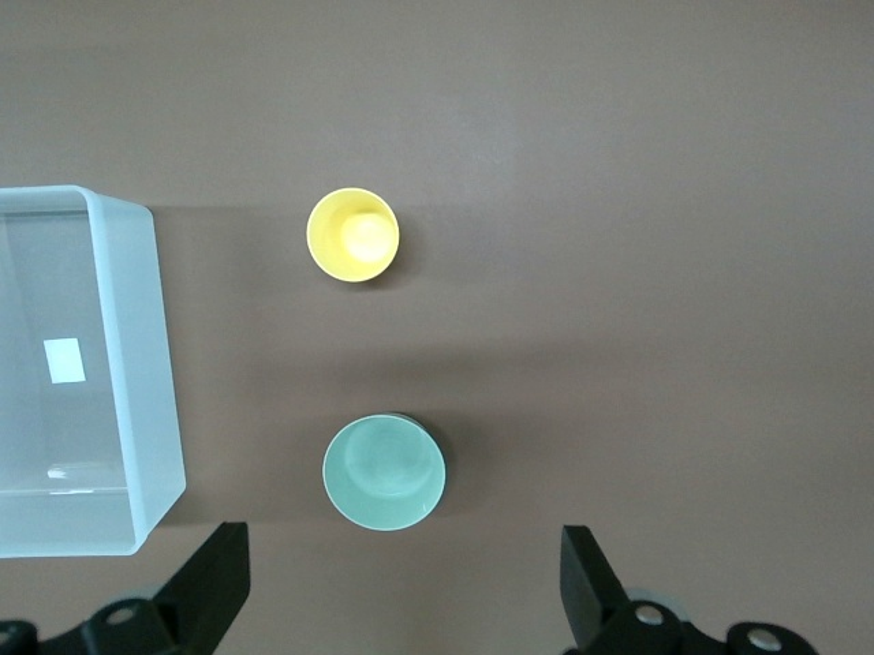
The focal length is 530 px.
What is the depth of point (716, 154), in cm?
49.6
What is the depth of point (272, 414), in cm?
56.0
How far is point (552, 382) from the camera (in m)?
0.546
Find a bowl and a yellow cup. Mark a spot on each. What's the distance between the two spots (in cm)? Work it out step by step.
Bowl: at (384, 471), depth: about 57.1 cm
Yellow cup: at (353, 235), depth: about 51.8 cm
Gap across the image: about 24.6 cm
Depth gap = 57.1 - 51.8 = 5.3 cm
Straight-line distance = sqrt(gap across the image^2 + depth gap^2) = sqrt(24.6^2 + 5.3^2) = 25.2 cm
